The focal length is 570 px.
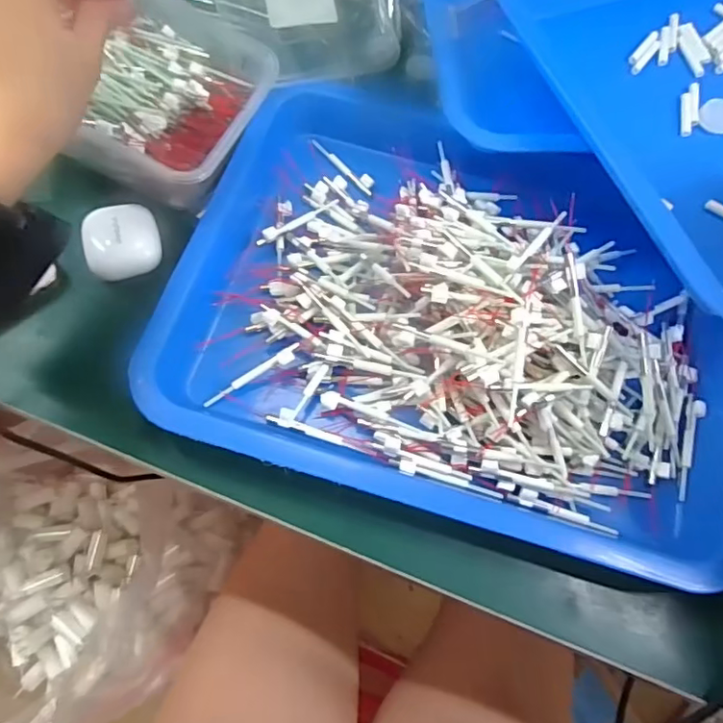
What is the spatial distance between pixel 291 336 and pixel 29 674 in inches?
23.04

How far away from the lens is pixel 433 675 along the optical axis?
52.8cm

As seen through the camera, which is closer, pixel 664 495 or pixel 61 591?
pixel 664 495

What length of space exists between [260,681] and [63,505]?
1.473 feet

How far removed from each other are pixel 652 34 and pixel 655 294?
0.540 feet

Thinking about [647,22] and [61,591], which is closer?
[647,22]

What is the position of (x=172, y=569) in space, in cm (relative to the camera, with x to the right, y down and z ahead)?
(-23.7, 25.9, 70.4)

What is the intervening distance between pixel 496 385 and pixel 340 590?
1.123ft

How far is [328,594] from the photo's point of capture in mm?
546

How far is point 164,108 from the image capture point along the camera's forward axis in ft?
1.131

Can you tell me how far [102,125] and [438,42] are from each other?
20.5cm

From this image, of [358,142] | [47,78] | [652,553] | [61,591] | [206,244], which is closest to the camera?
[47,78]

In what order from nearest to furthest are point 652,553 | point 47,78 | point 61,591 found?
point 47,78, point 652,553, point 61,591

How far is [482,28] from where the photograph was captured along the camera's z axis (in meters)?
0.347

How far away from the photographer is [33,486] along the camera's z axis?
75.9 centimetres

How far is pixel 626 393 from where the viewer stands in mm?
338

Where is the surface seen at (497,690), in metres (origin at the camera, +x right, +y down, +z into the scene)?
(0.120, 0.295, 0.519)

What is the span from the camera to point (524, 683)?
52.2 cm

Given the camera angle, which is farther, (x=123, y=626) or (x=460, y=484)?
(x=123, y=626)

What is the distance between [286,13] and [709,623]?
0.465 meters

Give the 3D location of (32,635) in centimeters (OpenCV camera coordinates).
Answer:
(-37.9, 31.3, 64.4)

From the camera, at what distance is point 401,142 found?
40.1cm

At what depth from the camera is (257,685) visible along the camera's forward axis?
0.447 meters
